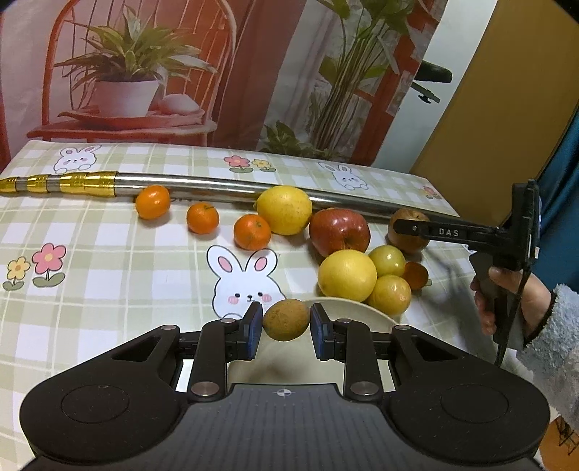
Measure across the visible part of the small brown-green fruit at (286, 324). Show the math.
Physical size ≈ 2.3 cm
Edge pixels: (286, 298), (286, 341)
Size in the image = 341 - 298 = 43 px
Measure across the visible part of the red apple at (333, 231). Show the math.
Physical size ≈ 6.4 cm
Edge pixels: (309, 235), (368, 227)
Size in the image = √((368 - 309)² + (235 - 227)²) = 60 px
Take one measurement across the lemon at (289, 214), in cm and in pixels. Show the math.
Physical size ≈ 5.8 cm
Edge pixels: (270, 188), (302, 230)
Size in the image = √((302 - 270)² + (230 - 188)²) = 53 px
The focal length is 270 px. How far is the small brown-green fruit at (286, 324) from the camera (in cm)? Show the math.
Distance = focal length · physical size / size in the image = 270 · 2.3 / 43 = 14.4 cm
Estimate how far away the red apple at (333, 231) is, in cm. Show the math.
Distance = focal length · physical size / size in the image = 270 · 6.4 / 60 = 28.8 cm
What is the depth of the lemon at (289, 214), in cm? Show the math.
Distance = focal length · physical size / size in the image = 270 · 5.8 / 53 = 29.5 cm
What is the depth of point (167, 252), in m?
0.24
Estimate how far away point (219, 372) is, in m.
0.07
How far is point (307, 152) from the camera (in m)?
0.69
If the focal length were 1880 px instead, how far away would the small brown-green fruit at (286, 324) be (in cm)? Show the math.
Distance = focal length · physical size / size in the image = 1880 · 2.3 / 43 = 100.6 cm
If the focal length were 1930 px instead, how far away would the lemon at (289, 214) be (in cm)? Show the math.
Distance = focal length · physical size / size in the image = 1930 · 5.8 / 53 = 211.2 cm
